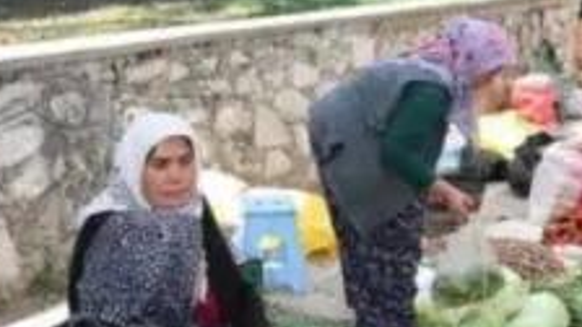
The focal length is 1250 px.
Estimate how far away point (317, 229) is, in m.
6.941
